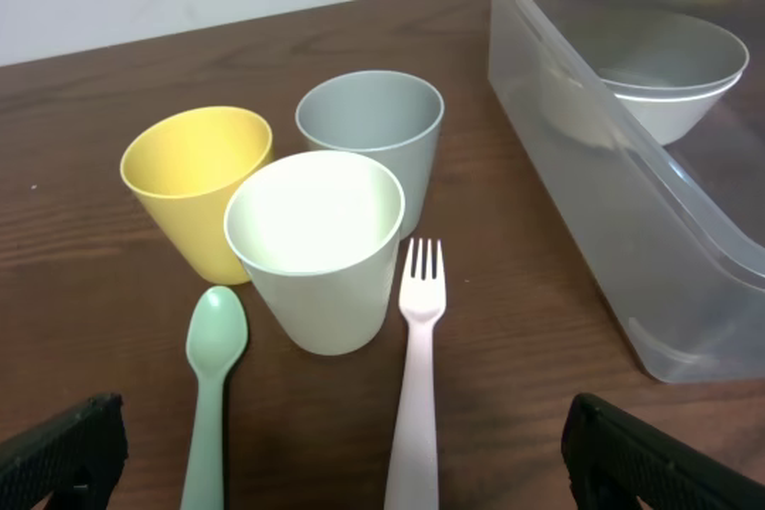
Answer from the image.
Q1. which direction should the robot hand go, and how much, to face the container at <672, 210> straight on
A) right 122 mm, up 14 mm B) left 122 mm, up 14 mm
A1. A) right 122 mm, up 14 mm

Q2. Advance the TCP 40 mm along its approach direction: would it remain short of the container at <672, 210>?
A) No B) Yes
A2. B) Yes

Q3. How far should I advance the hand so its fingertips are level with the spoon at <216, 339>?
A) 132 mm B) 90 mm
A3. A) 132 mm

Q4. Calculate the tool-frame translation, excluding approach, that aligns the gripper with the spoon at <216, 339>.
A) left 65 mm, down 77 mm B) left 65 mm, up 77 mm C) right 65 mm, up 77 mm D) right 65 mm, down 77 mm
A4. A) left 65 mm, down 77 mm

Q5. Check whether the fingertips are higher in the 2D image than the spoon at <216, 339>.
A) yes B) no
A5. B) no

